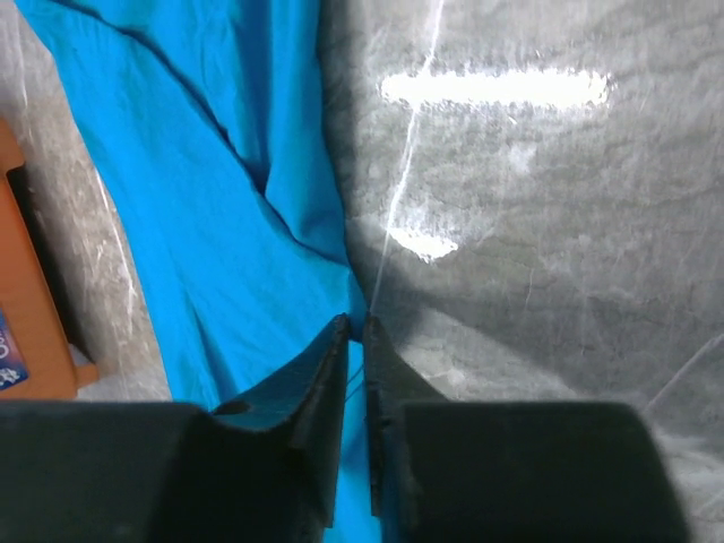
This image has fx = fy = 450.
Query: Checking: how far is the spot at pixel (663, 129) from the spot at pixel (343, 108) in centimetres?
Result: Approximately 9.5 cm.
Query: At which pixel can you see a teal fabric, and how far away, in centimetres?
Result: (204, 192), 20.7 cm
Query: How far back from the lens is the spot at pixel (385, 235) in centimetres?
Result: Approximately 15.9 cm.
